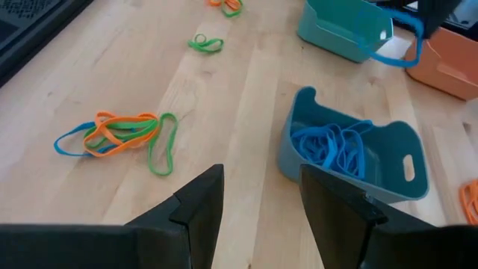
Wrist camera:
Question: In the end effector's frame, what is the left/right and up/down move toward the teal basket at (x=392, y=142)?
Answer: The gripper should go 176 millimetres to the right and 52 millimetres down.

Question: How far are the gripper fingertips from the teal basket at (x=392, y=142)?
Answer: 258 millimetres in a straight line.

